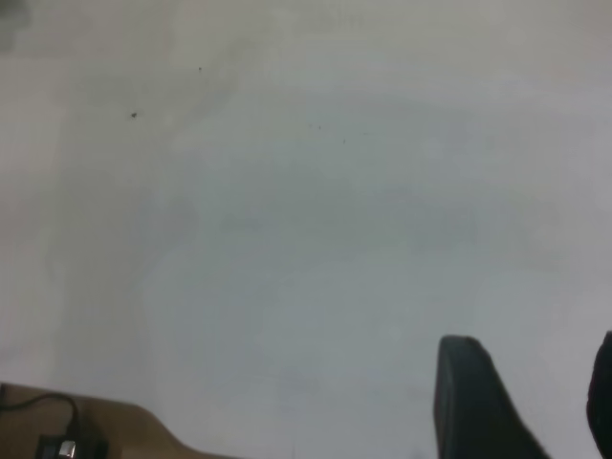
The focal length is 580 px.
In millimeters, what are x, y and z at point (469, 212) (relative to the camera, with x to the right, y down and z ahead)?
(136, -18, 470)

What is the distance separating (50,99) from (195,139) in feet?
0.484

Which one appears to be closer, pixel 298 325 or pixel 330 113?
pixel 298 325

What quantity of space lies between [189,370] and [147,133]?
0.713ft

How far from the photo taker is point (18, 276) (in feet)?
1.570

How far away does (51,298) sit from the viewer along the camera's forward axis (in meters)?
0.469

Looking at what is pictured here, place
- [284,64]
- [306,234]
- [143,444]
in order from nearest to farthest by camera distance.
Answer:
[143,444]
[306,234]
[284,64]

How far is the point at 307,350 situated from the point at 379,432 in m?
0.077

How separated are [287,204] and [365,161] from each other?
0.077 meters

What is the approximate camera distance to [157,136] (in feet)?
1.709

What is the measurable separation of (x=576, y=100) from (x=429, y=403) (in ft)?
0.945

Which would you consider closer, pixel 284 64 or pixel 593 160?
pixel 593 160

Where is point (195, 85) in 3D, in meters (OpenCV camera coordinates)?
(-0.097, -0.138, 0.539)

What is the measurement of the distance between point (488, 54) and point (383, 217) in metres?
0.187

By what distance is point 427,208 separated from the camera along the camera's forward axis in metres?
0.475

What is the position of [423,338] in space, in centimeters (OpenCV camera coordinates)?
(9.1, 7.7, 43.5)

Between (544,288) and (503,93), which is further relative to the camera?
(503,93)

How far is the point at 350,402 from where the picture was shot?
1.381ft

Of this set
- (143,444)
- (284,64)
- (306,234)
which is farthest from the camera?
(284,64)

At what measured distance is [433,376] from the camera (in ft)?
1.390

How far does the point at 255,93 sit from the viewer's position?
0.531m

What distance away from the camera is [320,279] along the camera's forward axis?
0.458 meters

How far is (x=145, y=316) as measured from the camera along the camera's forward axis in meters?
0.457
